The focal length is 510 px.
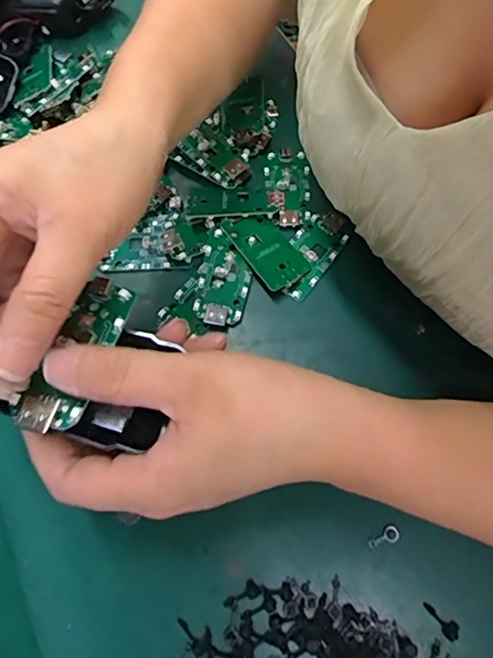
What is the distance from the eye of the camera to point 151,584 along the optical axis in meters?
0.269

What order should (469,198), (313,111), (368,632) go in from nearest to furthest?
(469,198)
(313,111)
(368,632)

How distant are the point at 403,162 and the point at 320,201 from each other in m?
0.150

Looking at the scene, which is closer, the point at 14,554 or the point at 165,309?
the point at 14,554

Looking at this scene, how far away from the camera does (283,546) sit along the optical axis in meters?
0.268

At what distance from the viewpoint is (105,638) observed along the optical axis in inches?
10.26

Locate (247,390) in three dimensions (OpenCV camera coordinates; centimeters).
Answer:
(0.1, 2.0, 18.6)

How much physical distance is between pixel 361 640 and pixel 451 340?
6.08 inches

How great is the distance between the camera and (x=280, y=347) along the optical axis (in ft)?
0.990

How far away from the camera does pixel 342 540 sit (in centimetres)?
26.7

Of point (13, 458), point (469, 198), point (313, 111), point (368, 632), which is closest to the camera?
point (469, 198)

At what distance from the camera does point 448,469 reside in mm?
197

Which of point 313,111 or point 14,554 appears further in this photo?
point 14,554

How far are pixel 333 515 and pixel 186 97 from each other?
0.218 metres

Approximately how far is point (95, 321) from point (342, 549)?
6.43 inches

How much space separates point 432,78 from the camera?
0.178 metres

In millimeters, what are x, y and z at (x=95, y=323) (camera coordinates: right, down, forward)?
(-61, -4, 217)

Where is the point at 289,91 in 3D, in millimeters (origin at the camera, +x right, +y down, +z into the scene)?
(32, -178, 361)

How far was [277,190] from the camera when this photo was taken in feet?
1.097

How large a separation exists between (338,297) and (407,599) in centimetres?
15.6

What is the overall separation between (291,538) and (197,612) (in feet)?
0.174

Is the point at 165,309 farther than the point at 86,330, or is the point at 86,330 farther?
the point at 165,309

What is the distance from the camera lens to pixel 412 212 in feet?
0.632
